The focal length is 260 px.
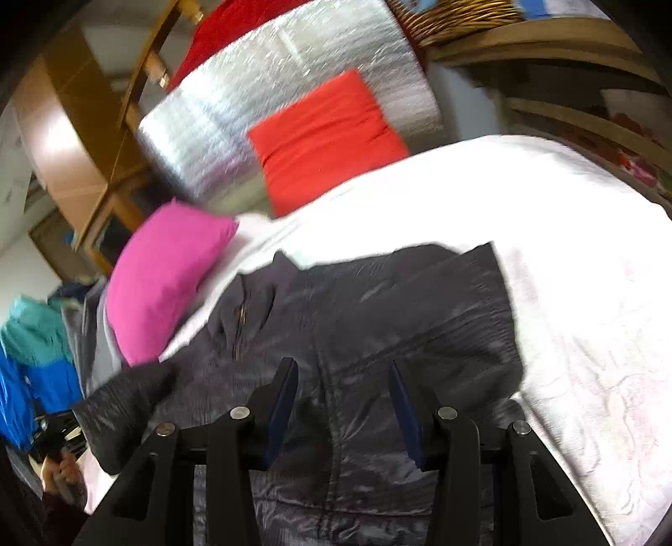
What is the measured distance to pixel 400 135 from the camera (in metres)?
0.711

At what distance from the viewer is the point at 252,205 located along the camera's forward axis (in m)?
0.930

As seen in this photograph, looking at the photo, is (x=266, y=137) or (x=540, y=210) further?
(x=266, y=137)

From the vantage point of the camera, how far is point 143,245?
1.517 feet

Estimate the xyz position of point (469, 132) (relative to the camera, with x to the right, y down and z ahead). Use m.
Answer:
(0.466, -0.583, 0.701)

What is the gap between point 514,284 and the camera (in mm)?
189

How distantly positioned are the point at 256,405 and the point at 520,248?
260 mm

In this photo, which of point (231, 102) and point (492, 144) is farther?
point (231, 102)

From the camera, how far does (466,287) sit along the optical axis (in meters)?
0.168

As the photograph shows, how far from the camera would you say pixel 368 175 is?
1.697ft

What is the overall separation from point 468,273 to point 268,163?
27.84 inches

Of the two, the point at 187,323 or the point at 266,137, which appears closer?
the point at 187,323

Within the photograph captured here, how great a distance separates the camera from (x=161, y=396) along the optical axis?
0.268 m

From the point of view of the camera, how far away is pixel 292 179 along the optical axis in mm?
632

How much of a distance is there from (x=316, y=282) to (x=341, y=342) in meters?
0.102

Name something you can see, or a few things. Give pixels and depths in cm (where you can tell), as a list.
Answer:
- pink pillow (167,273): 40.2 cm
- white bedspread (566,219)
- silver padded block (251,105): 65.1 cm
- red cushion (323,139): 60.2 cm
- dark grey puffy jacket (420,315): 17.8 cm

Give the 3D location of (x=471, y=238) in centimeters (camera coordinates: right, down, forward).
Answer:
(14.4, -6.2, 25.0)

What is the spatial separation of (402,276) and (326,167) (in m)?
0.487
